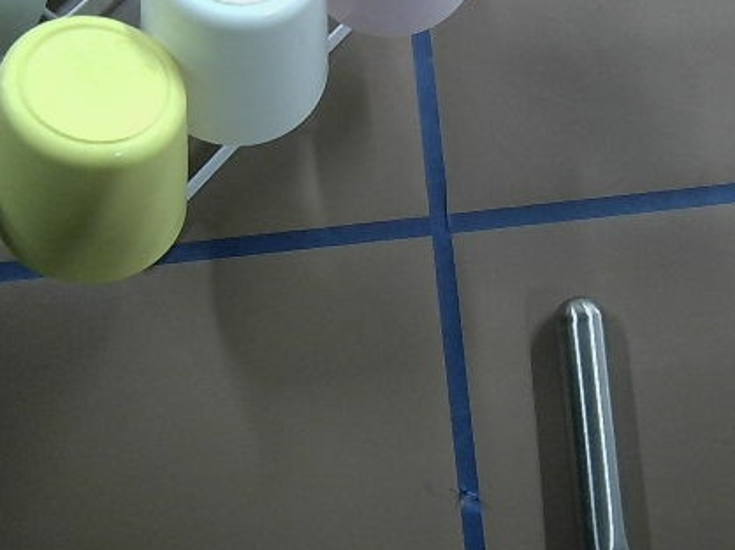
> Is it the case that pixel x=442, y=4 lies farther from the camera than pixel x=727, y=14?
no
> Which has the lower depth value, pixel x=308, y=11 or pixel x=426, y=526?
pixel x=308, y=11
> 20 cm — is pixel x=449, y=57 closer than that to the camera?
no
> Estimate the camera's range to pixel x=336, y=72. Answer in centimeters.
41.0 cm
